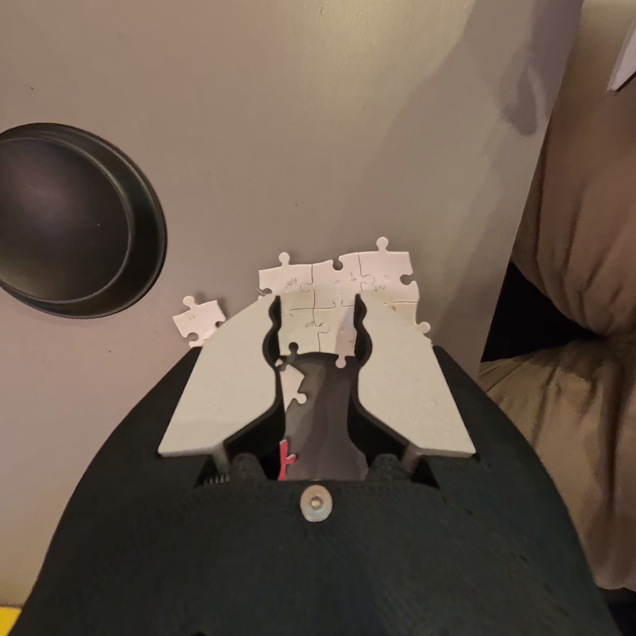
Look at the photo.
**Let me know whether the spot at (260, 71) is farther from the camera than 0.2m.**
No.

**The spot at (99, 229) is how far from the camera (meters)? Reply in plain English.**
The distance from the camera to the spot at (99, 229) is 0.123m.

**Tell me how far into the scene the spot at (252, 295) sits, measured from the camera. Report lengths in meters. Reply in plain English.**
By my estimate, the spot at (252, 295) is 0.147m from the camera.

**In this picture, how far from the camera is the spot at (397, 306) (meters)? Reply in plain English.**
By my estimate, the spot at (397, 306) is 0.149m from the camera.

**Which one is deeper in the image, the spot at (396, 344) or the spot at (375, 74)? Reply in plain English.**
Of the spot at (375, 74) and the spot at (396, 344), the one sitting further away is the spot at (375, 74).

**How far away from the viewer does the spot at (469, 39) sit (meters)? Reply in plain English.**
The scene depth at the spot at (469, 39) is 0.131m.

